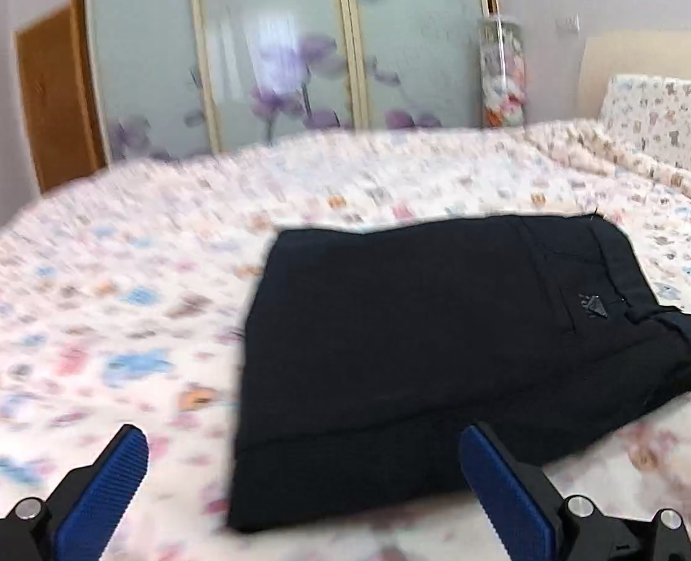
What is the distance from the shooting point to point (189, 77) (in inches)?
72.92

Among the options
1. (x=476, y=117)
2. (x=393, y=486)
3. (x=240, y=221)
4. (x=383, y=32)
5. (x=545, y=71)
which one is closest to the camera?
(x=393, y=486)

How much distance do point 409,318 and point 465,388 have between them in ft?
0.20

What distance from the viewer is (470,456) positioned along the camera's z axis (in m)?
0.10

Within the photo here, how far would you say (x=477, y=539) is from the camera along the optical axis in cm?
12.2

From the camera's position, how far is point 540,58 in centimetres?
154.9

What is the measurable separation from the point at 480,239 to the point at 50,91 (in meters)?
3.44

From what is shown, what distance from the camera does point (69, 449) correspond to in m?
0.16

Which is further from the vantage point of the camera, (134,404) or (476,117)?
(476,117)

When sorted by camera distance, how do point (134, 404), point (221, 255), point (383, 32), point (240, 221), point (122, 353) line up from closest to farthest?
point (134, 404) < point (122, 353) < point (221, 255) < point (240, 221) < point (383, 32)

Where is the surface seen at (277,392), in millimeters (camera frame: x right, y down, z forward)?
(-32, 54, 175)

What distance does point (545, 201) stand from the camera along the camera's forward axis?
48.6 centimetres

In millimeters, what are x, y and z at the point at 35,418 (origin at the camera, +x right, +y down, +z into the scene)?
(-213, 90, 183)

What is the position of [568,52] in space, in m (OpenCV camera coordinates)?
(1.075, -1.104, 1.323)

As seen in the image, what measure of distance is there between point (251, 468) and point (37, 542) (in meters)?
0.11

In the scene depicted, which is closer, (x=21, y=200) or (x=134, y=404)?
(x=134, y=404)

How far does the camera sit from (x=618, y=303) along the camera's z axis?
0.711ft

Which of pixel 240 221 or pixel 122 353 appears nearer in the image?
pixel 122 353

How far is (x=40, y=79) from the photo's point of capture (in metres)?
2.03

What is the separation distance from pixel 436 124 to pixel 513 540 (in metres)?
2.33

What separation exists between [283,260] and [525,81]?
6.965 feet

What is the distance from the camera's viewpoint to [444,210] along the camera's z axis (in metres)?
0.48

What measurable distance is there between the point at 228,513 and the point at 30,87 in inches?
144.26
